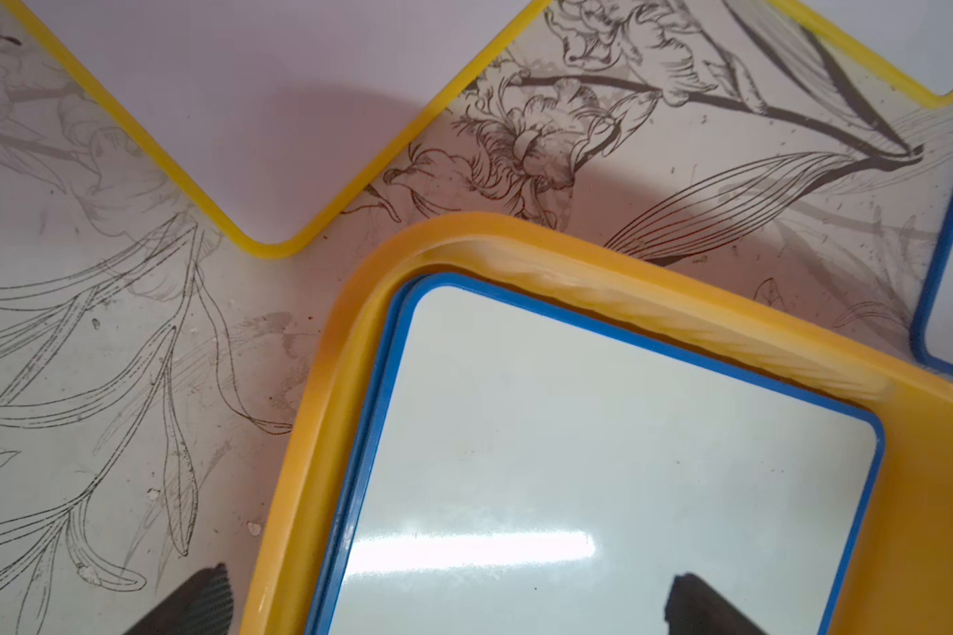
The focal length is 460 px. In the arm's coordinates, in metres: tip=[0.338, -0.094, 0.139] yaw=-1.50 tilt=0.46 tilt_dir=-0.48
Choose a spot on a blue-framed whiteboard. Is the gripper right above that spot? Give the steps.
Blue-framed whiteboard: pixel (574, 462)
Spot straight below the gripper: (388, 443)
Error right in the picture ≈ 0.092 m
Error up in the picture ≈ -0.017 m
Picture right, in the arm's axes = (cos(yaw), sin(yaw)) = (cos(-1.50), sin(-1.50)) = (0.071, -0.997)
Picture up, in the arm's axes = (-sin(yaw), cos(yaw)) = (0.997, 0.071)
Move = error right × picture right + error up × picture up = 0.092 × (0.071, -0.997) + (-0.017) × (0.997, 0.071) = (-0.010, -0.093) m
Goal = tip + move = (0.338, -0.094) + (-0.010, -0.093) = (0.328, -0.187) m
Length of the move = √((-0.010)² + (-0.093)²) = 0.094 m
Lined up (within 0.02 m)? 0.094 ≥ 0.02, so no
